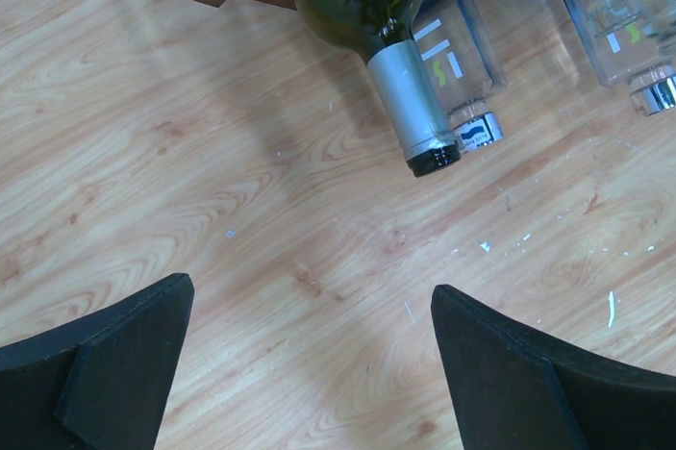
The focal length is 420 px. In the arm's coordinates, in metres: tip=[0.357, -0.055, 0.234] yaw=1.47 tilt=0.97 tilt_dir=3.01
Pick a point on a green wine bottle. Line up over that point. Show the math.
Green wine bottle: at (365, 26)
Going straight down, the gripper lands at: (299, 279)
Offset right in the picture: about 0.029 m
Offset up in the picture: about 0.135 m
Picture right, in the arm's axes = (cos(yaw), sin(yaw)) = (cos(1.47), sin(1.47)) = (0.101, 0.995)
Picture up, in the arm's axes = (-sin(yaw), cos(yaw)) = (-0.995, 0.101)
Move = offset right * picture right + offset up * picture up = 0.029 * (0.101, 0.995) + 0.135 * (-0.995, 0.101) = (-0.131, 0.042) m
New position = tip + move = (0.357, -0.055) + (-0.131, 0.042) = (0.226, -0.013) m
Distance to move = sqrt((-0.131)^2 + 0.042^2) = 0.138 m
Lined up to begin with (within 0.02 m)? 0.138 >= 0.02, so no
